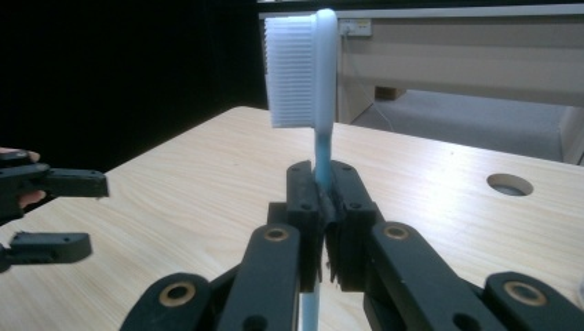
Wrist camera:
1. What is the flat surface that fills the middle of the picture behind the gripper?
A light wooden tabletop.
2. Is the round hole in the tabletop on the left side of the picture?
No, it's on the right side.
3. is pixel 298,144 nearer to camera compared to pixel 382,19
Yes
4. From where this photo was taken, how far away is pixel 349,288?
About 81 millimetres
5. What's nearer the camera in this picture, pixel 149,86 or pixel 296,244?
Pixel 296,244
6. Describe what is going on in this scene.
A black gripper is holding a light blue toothbrush upright, with its bristles at the top, above a pale wooden table. Parts of another black gripper reach in from the left. Behind the table are a dark area on the left and a pale desk or panel with a power outlet on it.
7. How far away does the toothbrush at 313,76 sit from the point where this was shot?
About 81 millimetres
